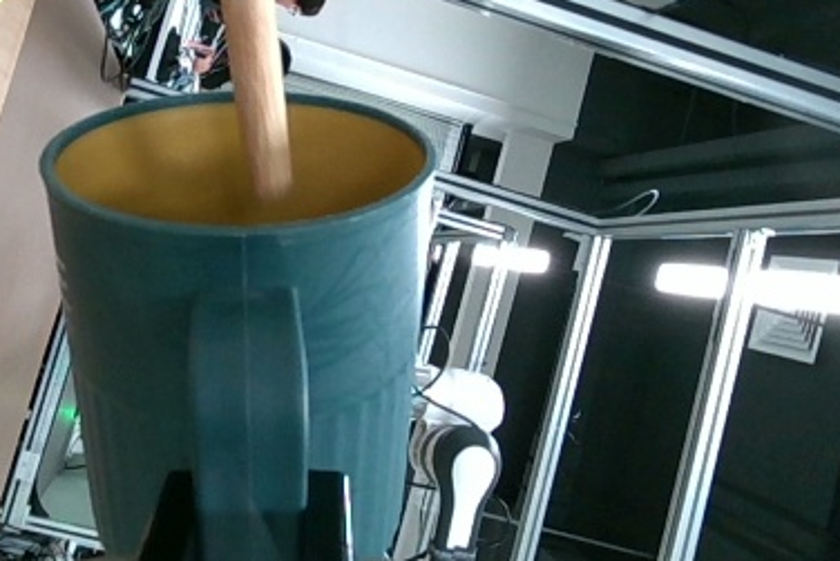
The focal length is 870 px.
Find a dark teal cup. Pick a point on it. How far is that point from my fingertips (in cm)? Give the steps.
Where the fingertips would meet: at (254, 520), depth ≈ 16.4 cm
Dark teal cup: at (240, 327), depth ≈ 13.4 cm
Forward = object depth - fingertip depth = 13.4 - 16.4 = -3.0 cm
Right of the fingertips ≈ 0.0 cm
Down from the fingertips ≈ -4.1 cm
Straight-line distance = sqrt(forward^2 + right^2 + down^2) = sqrt((-3.0)^2 + 0.0^2 + (-4.1)^2) = 5.1 cm
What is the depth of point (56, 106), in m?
1.26
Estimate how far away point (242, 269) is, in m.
0.14
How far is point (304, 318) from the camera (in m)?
0.15
